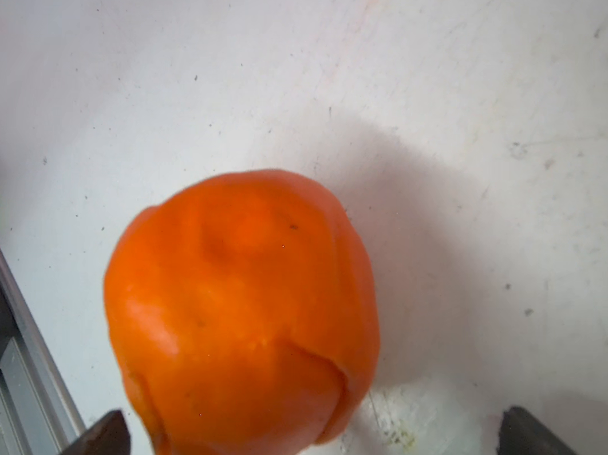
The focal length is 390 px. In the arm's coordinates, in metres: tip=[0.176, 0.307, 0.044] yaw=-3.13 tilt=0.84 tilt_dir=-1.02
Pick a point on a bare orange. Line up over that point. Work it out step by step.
Bare orange: pixel (245, 327)
Spot straight below the gripper: (319, 430)
Offset right in the image: about -0.001 m
Offset up in the image: about 0.023 m
Image right, in the arm's axes = (cos(yaw), sin(yaw)) = (cos(-3.13), sin(-3.13)) = (-1.000, -0.012)
Image up, in the arm's axes = (-sin(yaw), cos(yaw)) = (0.012, -1.000)
Move = offset right * image right + offset up * image up = -0.001 * (-1.000, -0.012) + 0.023 * (0.012, -1.000) = (0.001, -0.023) m
Target = tip + move = (0.176, 0.307) + (0.001, -0.023) = (0.177, 0.284) m
Length of the move = sqrt(0.001^2 + (-0.023)^2) = 0.023 m
Lined up already (within 0.02 m)? 0.023 >= 0.02, so no
